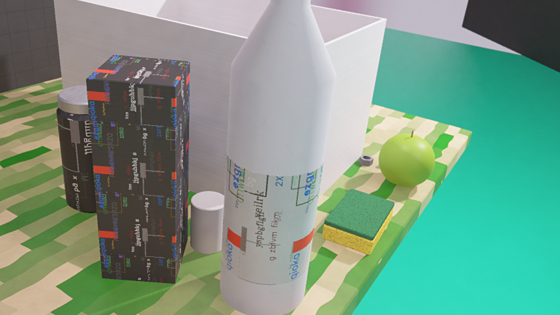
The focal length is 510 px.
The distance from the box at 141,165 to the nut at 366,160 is 42.7 centimeters.
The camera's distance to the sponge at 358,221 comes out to 60.8 centimeters.
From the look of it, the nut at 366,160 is 79.8 centimeters from the camera.
